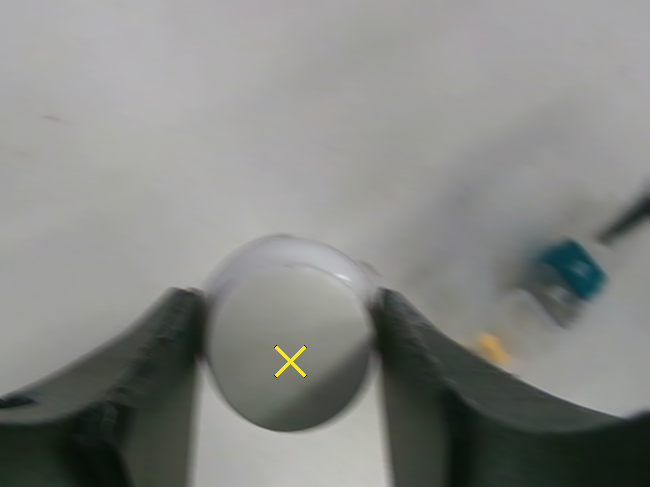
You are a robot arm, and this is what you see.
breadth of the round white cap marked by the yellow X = 4.1 centimeters
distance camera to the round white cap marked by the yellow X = 12.3 centimeters
